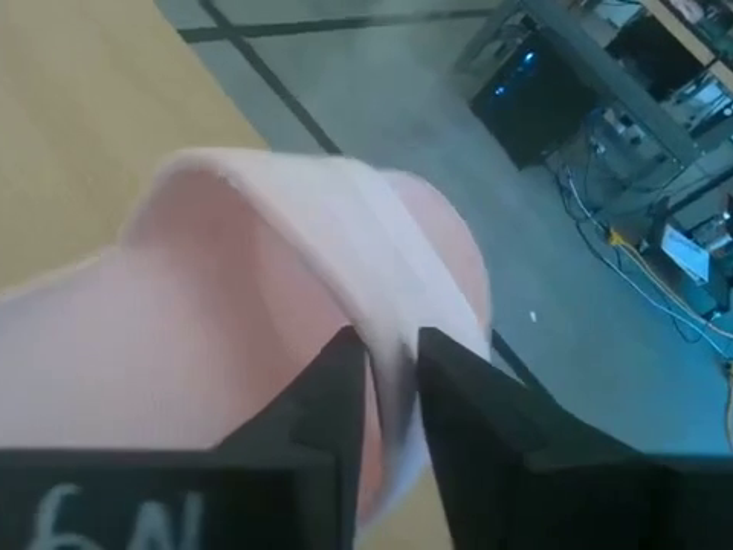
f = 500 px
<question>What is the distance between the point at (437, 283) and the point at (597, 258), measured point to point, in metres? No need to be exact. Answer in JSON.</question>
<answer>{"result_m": 2.70}</answer>
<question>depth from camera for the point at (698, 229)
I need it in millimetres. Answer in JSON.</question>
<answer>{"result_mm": 3098}</answer>
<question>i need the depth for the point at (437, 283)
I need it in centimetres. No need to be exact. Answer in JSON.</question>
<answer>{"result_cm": 14}</answer>
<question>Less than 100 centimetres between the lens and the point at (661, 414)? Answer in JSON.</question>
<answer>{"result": false}</answer>
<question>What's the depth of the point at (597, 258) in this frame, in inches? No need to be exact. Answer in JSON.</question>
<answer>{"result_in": 101}</answer>
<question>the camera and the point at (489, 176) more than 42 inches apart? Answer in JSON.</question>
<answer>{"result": true}</answer>
